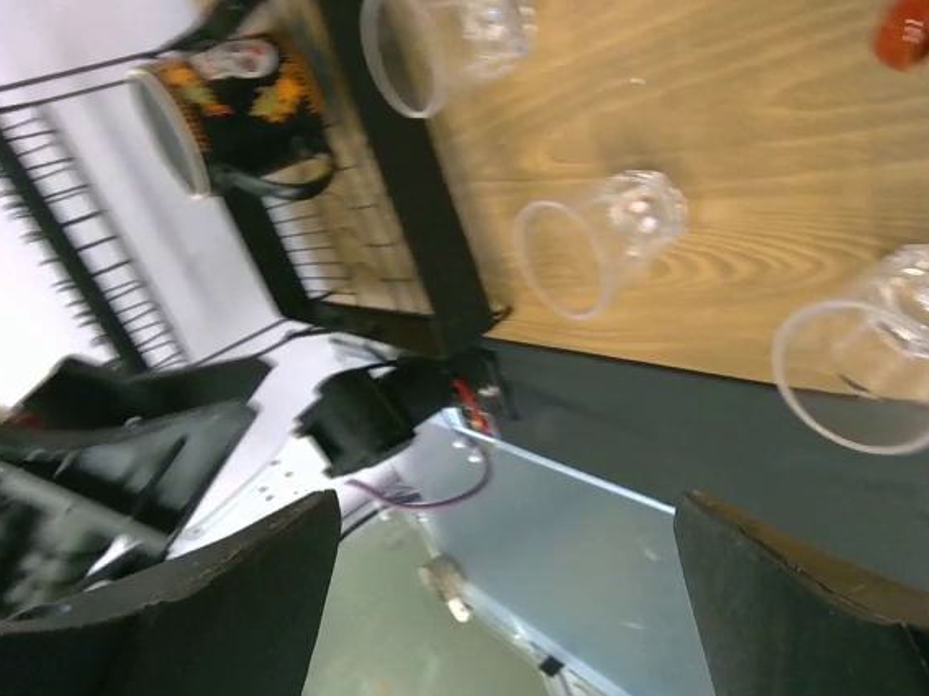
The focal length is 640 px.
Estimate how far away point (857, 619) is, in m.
0.075
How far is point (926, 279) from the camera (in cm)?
25.3
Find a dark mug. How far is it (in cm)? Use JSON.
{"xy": [233, 110], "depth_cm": 46.4}
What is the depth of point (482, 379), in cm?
58.9
